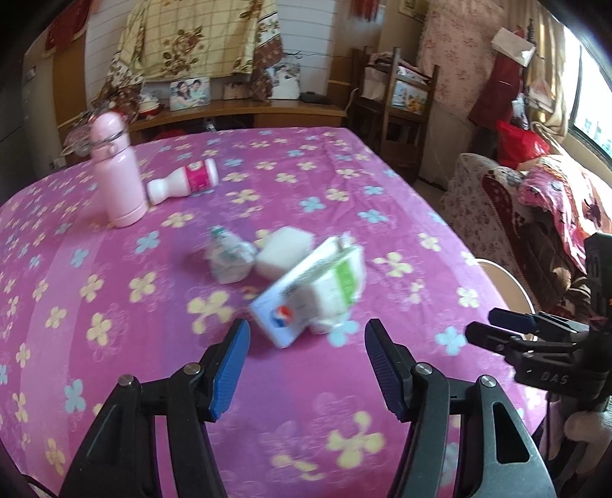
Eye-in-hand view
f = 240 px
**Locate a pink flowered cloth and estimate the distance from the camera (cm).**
(115, 307), 19.0 cm

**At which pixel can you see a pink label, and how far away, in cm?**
(201, 176), 31.2 cm

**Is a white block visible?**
yes

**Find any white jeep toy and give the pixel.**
I can't find the white jeep toy in this picture.

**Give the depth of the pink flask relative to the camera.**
21.6 cm

